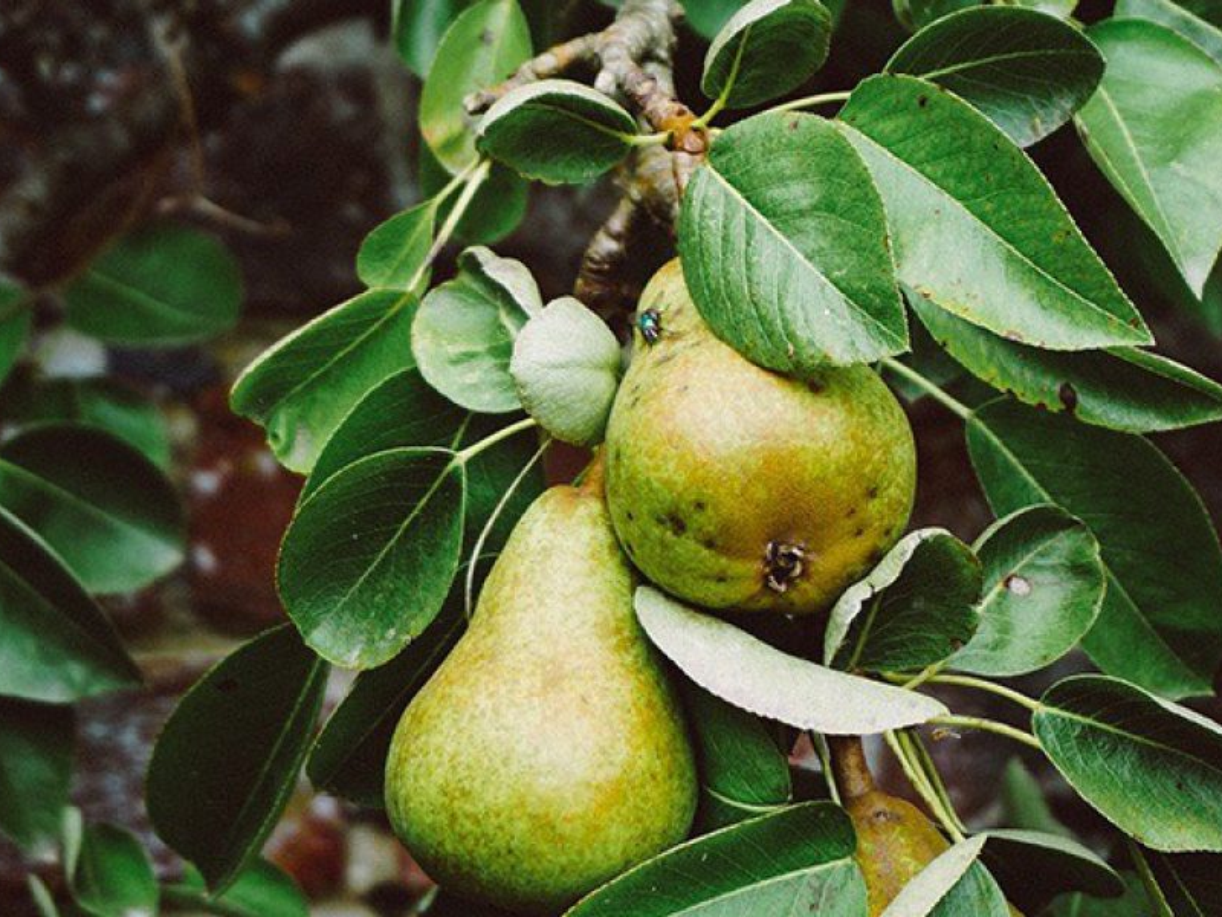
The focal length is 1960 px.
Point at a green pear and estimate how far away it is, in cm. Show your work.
Position in the image: (749, 466)
Edges: (623, 378), (877, 561)
Span in pixels = sqrt((877 - 623)^2 + (561 - 378)^2) = 313 px
True span: about 6.2 cm
Depth = focal length * true span / span in pixels = 1960 * 6.2 / 313 = 38.8 cm
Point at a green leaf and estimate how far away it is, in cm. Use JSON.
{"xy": [1083, 378], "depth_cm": 43.1}
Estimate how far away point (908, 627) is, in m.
0.403
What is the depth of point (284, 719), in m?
0.471
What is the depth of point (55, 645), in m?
0.576
